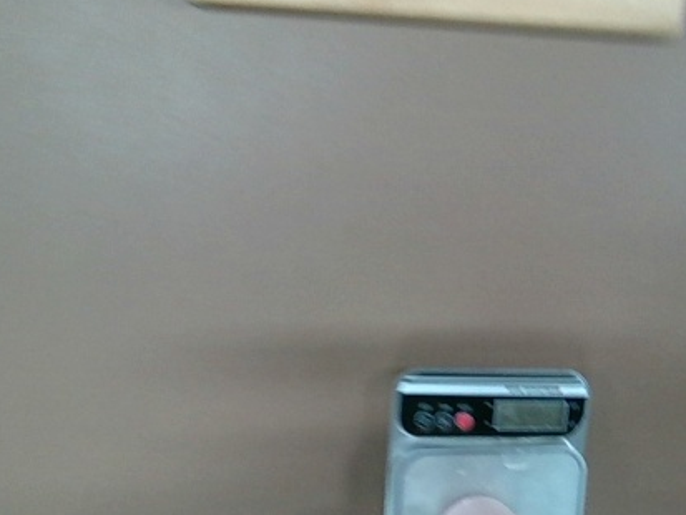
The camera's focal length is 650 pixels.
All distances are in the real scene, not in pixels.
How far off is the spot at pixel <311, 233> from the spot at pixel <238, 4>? Looks like 15.4 cm.
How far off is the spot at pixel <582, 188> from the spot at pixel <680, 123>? Looks like 8.6 cm.
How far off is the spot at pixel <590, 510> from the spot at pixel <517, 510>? Looks like 8.5 cm.
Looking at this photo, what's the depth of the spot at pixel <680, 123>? I'd say 46.7 cm.
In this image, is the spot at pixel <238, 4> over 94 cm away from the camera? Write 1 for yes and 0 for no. 0
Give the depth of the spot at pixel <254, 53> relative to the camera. Depth: 43.5 cm.
